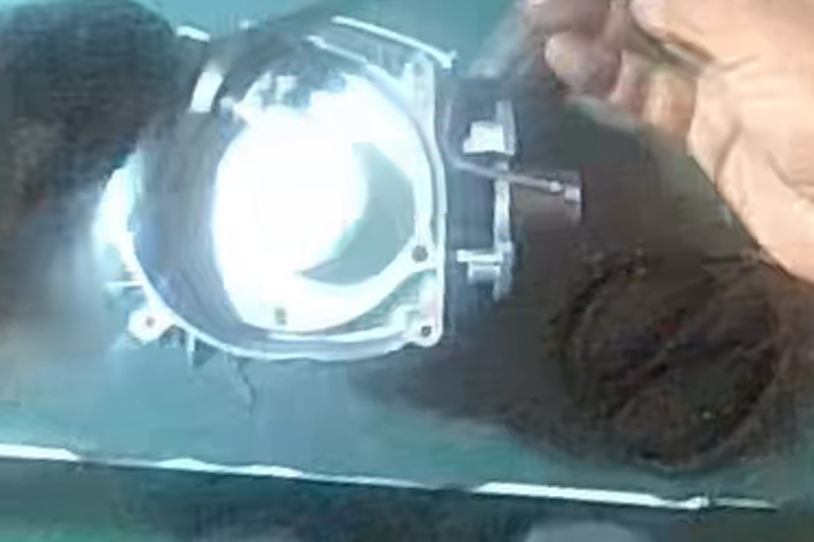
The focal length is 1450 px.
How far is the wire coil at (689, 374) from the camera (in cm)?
71.1
